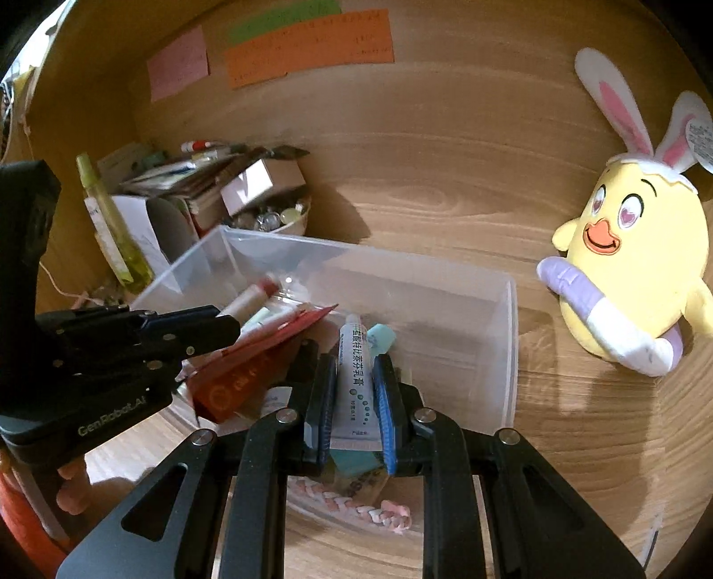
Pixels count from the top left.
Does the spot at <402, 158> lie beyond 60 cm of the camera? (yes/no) no
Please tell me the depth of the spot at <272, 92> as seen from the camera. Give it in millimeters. Its depth is about 246 mm.
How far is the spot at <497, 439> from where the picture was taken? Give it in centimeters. Its depth is about 6.4 cm.
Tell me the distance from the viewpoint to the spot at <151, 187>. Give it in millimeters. About 225 mm.
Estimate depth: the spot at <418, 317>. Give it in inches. 8.3 in from the camera.
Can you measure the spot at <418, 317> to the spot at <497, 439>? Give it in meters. roughly 0.148 m
